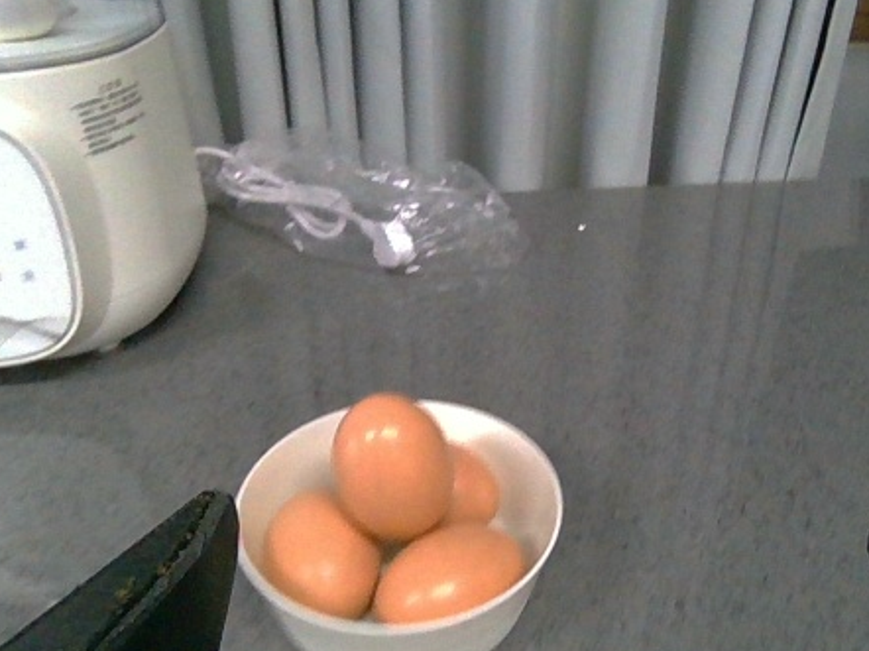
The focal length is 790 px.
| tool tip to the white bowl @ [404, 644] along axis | 3.4 inches. |
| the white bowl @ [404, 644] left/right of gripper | Left. |
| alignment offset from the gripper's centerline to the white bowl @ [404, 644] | 1.2 inches to the left, 5.3 inches down. |
